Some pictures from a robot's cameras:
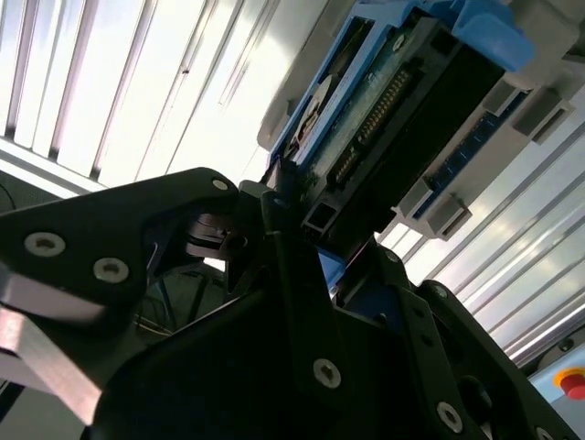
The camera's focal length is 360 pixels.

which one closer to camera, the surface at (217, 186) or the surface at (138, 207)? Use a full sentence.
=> Of the surface at (217, 186) and the surface at (138, 207), nearest the camera position is the surface at (138, 207).
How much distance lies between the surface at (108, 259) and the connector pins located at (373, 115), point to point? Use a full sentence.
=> The direct distance between the surface at (108, 259) and the connector pins located at (373, 115) works out to 8.0 centimeters.
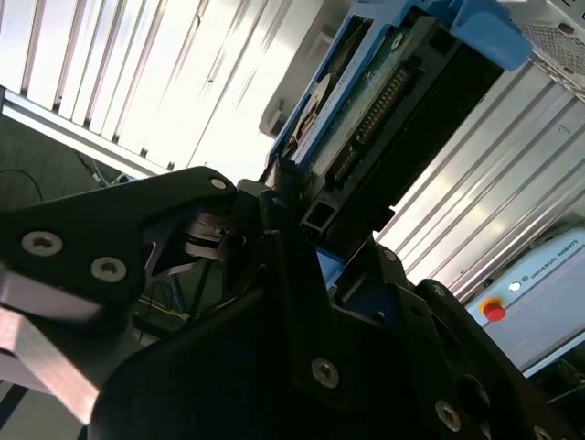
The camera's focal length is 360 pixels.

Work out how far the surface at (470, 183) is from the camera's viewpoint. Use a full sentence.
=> Measured from the camera, the surface at (470, 183) is 50.7 centimeters away.
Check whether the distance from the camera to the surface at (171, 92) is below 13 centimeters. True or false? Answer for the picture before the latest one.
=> false
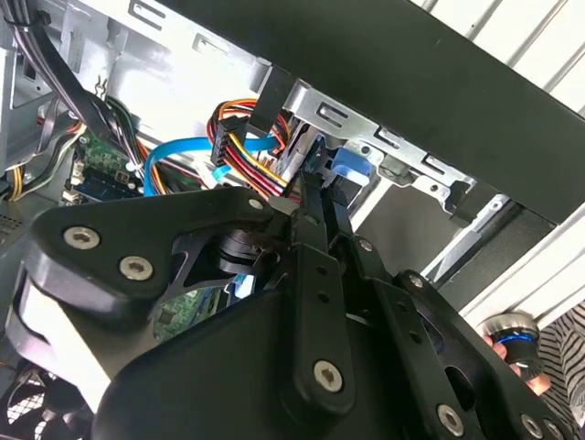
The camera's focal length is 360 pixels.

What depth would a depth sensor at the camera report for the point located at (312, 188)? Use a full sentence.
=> In camera coordinates, the point located at (312, 188) has a depth of 14.9 centimeters.
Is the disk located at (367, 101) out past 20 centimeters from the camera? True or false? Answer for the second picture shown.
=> false
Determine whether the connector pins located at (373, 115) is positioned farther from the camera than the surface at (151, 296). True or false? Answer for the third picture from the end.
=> false
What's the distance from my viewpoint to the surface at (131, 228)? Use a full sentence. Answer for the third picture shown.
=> The surface at (131, 228) sits 8.2 centimeters from the camera.
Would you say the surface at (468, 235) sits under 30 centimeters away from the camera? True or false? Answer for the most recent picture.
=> true
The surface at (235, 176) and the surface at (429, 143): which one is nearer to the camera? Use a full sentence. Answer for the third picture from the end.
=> Of the surface at (429, 143) and the surface at (235, 176), the one nearer the lens is the surface at (429, 143).
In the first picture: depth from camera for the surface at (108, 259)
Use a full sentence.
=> The depth at the surface at (108, 259) is 7.2 centimeters.
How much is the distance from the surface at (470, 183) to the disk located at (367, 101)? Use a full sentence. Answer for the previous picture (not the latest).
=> Measured in 3D, the distance from the surface at (470, 183) to the disk located at (367, 101) is 45.4 centimeters.
